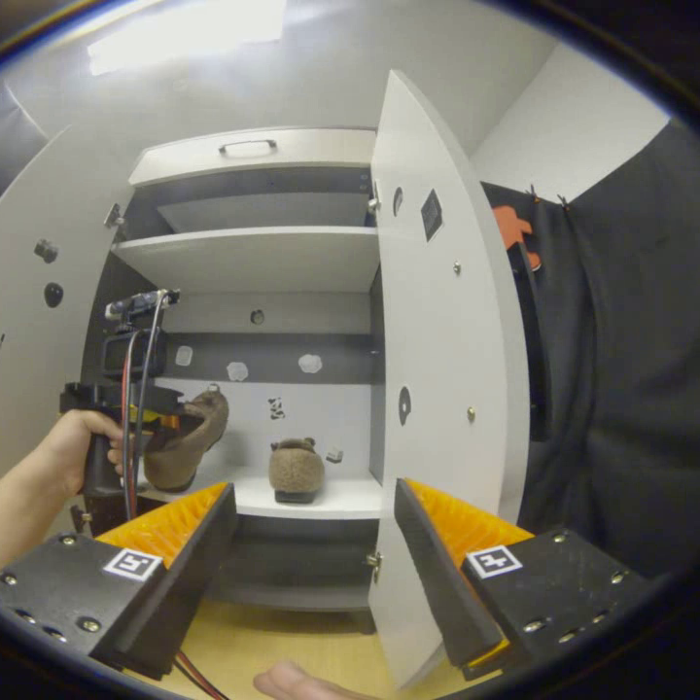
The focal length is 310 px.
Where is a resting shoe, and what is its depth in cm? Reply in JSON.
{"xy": [296, 469], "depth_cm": 38.5}
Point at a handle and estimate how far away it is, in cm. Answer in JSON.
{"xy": [247, 148], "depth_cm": 47.1}
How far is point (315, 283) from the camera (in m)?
0.650
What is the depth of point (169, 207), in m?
0.571
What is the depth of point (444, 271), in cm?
19.4
